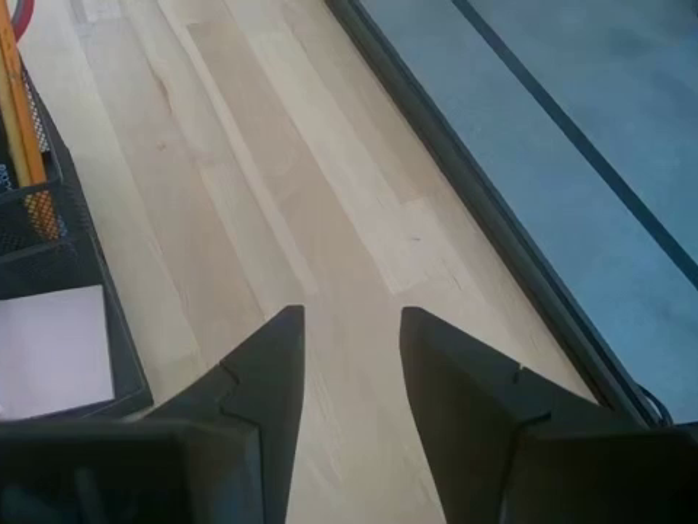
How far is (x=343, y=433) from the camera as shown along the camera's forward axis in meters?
0.295

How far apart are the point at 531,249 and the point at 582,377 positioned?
0.315ft

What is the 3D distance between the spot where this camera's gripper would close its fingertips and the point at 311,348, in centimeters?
20.9

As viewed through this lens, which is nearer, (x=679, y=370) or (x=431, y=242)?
(x=431, y=242)

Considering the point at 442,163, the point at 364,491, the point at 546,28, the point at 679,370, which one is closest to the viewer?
the point at 364,491

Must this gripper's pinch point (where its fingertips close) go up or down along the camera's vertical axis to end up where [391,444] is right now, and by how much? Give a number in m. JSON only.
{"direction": "down", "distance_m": 0.095}

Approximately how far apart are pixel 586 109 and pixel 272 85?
5.337 feet

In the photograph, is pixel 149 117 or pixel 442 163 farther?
pixel 442 163

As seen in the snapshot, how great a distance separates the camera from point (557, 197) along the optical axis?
4.961 ft

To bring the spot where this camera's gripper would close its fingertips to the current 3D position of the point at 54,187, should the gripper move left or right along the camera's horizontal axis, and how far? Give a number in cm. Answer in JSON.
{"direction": "left", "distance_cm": 16.5}

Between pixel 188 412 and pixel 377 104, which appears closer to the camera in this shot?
pixel 188 412

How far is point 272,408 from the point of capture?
0.074 meters

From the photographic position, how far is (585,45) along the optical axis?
1.875 m

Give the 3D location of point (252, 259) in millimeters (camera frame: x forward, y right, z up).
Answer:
(332, -69, 2)

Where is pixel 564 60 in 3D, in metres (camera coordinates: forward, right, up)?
(1.809, 0.789, 0.742)

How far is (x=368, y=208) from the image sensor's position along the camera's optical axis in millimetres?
370

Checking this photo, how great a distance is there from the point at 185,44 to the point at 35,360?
0.291 metres

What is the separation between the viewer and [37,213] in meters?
0.256

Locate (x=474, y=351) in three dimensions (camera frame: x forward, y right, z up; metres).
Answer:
(0.083, 0.021, -0.015)

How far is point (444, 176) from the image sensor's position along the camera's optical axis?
15.74 inches

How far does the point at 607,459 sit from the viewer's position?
0.045 meters

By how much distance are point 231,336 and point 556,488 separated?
272 mm

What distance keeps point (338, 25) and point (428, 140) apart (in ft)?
0.506

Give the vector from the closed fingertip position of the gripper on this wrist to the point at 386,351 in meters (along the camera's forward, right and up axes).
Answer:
(0.215, 0.023, -0.042)

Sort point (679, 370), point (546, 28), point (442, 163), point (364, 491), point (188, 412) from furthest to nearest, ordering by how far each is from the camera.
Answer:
1. point (546, 28)
2. point (679, 370)
3. point (442, 163)
4. point (364, 491)
5. point (188, 412)

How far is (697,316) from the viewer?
143.4cm

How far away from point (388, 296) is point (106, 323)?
0.615 feet
